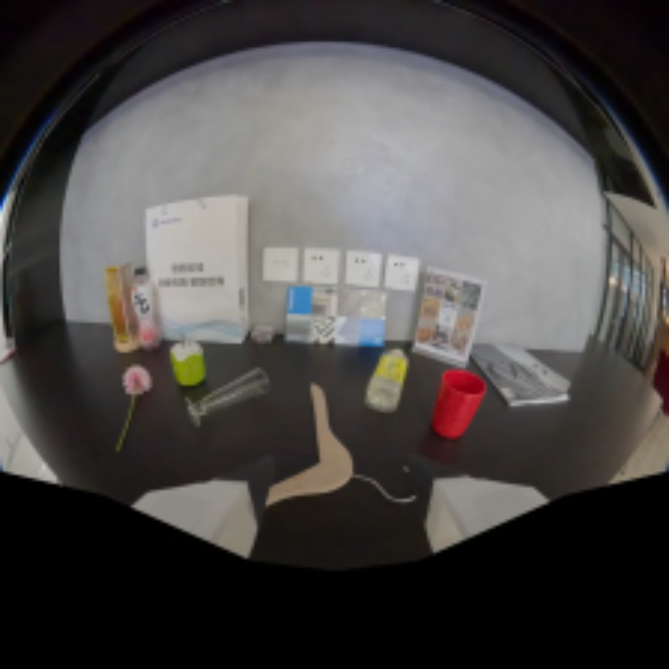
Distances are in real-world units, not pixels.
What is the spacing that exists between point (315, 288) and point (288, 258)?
101mm

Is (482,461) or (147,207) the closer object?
(482,461)

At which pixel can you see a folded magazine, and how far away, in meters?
(524,374), 0.530 meters

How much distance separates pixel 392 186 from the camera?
0.553 meters

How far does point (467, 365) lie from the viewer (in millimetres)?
587

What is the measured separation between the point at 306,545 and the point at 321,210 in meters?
0.636

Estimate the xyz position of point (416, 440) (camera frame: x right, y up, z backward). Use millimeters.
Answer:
(122, -155, -354)

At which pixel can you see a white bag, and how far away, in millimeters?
(198, 270), 529 millimeters

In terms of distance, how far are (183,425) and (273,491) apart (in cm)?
18.5

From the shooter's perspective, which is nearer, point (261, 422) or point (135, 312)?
point (261, 422)

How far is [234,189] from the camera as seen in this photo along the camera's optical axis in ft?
1.782

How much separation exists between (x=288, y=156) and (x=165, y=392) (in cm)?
59.0

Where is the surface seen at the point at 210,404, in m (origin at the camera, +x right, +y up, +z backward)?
(-0.199, -0.110, -0.376)

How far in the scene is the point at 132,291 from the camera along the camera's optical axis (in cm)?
47.5

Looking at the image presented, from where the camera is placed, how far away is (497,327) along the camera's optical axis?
694mm

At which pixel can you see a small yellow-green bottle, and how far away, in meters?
(386, 380), 0.412 meters

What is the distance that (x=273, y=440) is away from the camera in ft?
1.116

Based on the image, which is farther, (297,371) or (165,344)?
(165,344)

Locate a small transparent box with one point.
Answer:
(264, 335)

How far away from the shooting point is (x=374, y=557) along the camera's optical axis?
0.187 metres

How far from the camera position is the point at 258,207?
0.566 meters

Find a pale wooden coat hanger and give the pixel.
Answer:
[333,467]

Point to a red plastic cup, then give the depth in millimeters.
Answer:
[458,401], 329 millimeters
